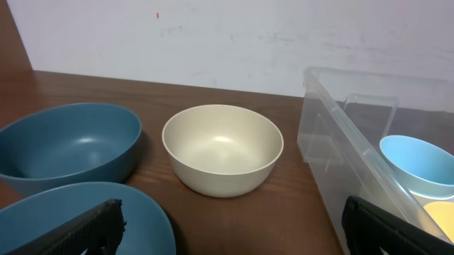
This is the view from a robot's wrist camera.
In the left-right direction, the cream bowl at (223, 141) is displaced from the claw by 10 millimeters left.
Looking down the gripper's axis, the fingertips are behind the cream bowl by 278 millimeters.
